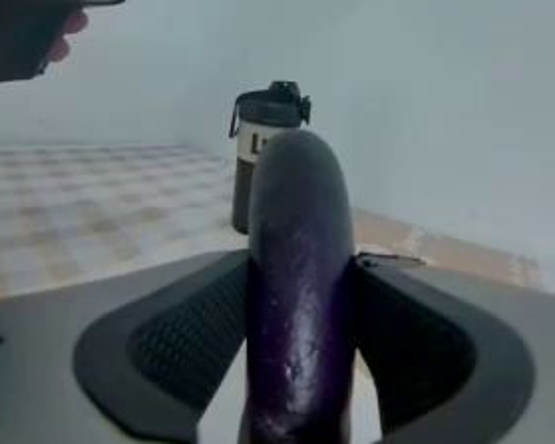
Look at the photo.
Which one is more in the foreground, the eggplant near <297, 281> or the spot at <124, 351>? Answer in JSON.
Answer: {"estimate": "spot at <124, 351>"}
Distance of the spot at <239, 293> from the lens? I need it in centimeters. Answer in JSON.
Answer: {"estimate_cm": 11.1}
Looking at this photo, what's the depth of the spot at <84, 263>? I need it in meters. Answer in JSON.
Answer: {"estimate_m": 0.301}
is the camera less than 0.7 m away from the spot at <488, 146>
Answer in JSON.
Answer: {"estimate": true}
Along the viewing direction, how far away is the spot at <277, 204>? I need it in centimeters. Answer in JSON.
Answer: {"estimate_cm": 11.5}
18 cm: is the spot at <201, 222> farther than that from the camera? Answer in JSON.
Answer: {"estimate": true}
